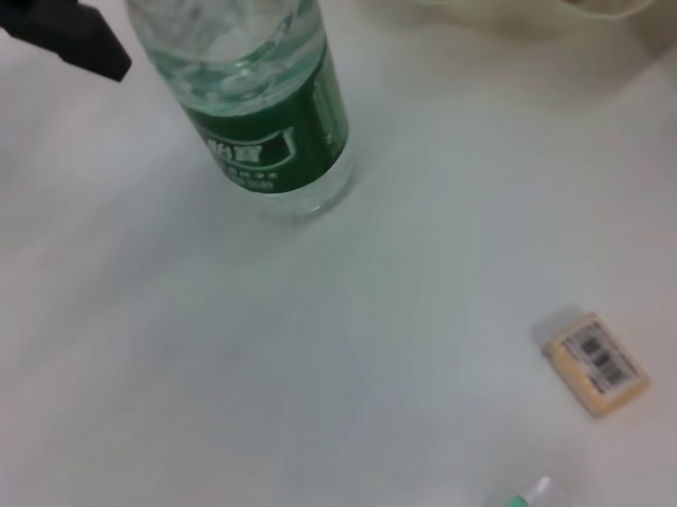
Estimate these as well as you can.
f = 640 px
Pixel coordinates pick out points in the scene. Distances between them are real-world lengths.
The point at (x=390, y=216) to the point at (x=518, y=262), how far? 0.058 m
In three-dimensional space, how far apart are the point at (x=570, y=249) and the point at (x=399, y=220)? 0.072 m
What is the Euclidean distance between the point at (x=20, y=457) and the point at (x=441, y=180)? 0.210 m
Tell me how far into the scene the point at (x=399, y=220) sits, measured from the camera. 0.280 m
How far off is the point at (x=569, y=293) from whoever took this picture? 0.254 m
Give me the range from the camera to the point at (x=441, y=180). 0.286 m
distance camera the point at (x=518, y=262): 0.263 m
